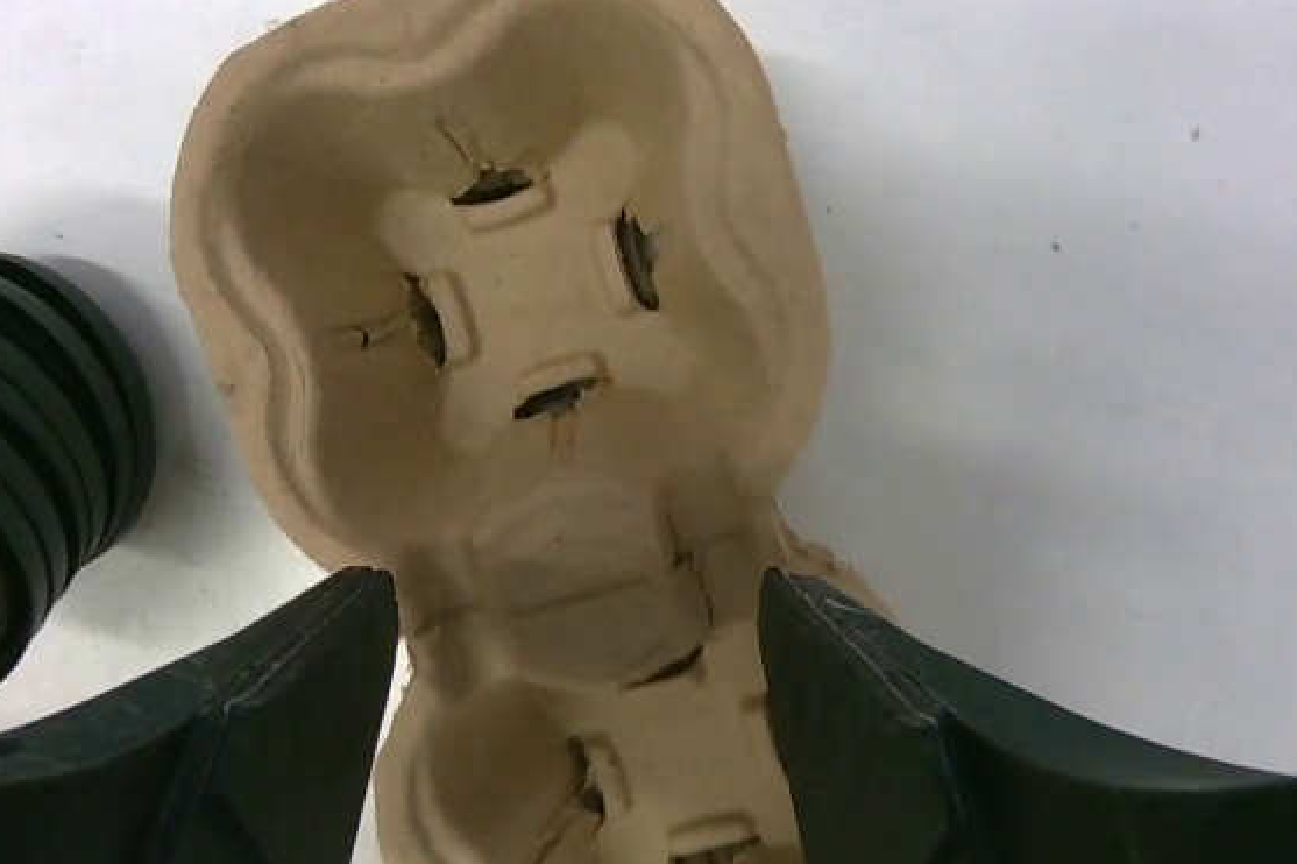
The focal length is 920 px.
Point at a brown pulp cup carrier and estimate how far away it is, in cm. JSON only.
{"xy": [494, 252], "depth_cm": 18.3}
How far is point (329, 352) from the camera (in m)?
0.17
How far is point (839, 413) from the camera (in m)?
0.21
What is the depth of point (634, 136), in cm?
16.4
